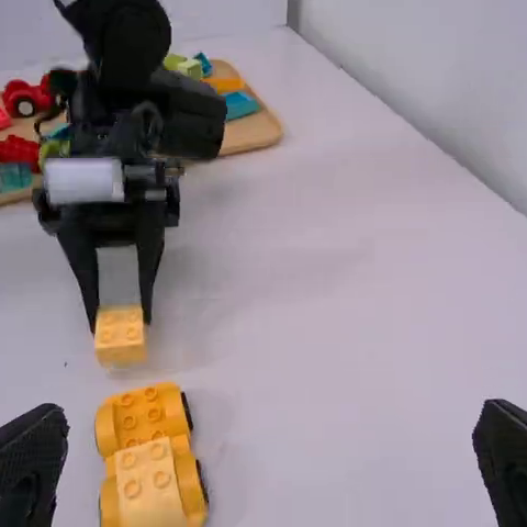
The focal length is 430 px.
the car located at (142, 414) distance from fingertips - 215 millimeters
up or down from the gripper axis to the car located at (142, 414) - down
